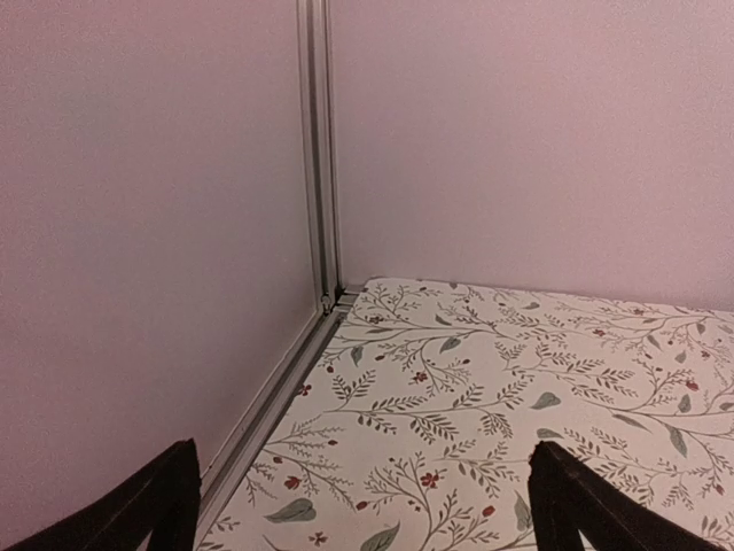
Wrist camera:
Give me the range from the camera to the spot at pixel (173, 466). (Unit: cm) 8
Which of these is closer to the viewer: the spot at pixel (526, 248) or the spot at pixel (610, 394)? spot at pixel (610, 394)
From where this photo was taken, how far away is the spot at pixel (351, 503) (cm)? 23
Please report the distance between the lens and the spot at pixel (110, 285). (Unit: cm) 20
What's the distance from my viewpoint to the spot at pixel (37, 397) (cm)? 15
